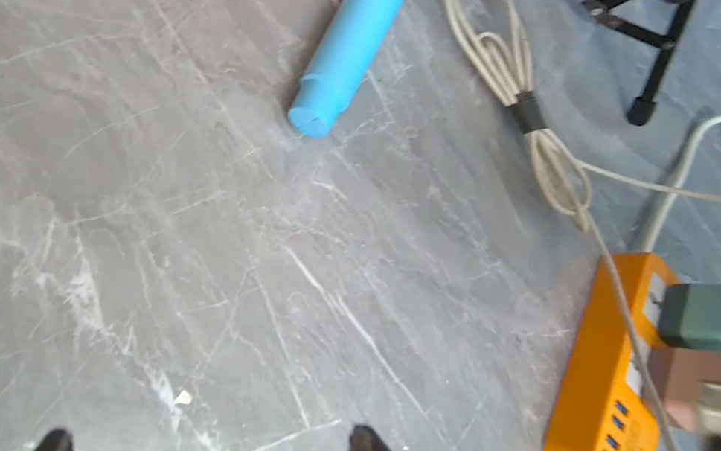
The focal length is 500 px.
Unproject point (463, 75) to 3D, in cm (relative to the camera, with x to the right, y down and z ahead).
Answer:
(6.9, -10.3, 38.9)

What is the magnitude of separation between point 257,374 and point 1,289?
5.16 inches

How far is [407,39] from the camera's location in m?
0.360

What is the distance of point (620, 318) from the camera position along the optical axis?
16.07 inches

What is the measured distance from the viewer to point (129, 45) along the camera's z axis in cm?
23.4

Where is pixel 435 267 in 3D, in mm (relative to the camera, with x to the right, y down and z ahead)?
(42, 23, 347)

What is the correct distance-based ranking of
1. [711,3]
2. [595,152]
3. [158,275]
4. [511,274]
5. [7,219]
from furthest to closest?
[711,3]
[595,152]
[511,274]
[158,275]
[7,219]

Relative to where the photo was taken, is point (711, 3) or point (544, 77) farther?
point (711, 3)

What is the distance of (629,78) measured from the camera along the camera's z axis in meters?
0.519

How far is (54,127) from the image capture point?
0.207m

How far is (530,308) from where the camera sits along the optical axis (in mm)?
394

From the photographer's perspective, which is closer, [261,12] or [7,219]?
[7,219]

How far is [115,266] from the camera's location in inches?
8.65

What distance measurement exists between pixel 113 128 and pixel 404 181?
0.187m

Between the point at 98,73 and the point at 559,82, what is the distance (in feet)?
1.210

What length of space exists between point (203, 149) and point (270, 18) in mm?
92

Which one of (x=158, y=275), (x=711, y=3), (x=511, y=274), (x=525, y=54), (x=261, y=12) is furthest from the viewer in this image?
(x=711, y=3)

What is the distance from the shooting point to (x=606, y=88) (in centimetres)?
49.4

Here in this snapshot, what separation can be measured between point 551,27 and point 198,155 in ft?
1.106

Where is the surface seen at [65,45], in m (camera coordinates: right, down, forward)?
(-0.144, -0.083, 0.213)

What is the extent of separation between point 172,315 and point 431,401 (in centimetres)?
16.8

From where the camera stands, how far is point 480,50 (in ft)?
1.306
